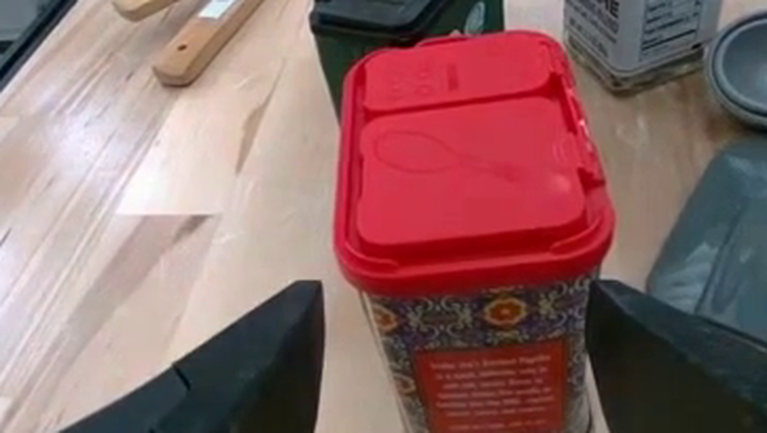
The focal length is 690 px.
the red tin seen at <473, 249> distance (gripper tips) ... 0.5 in.
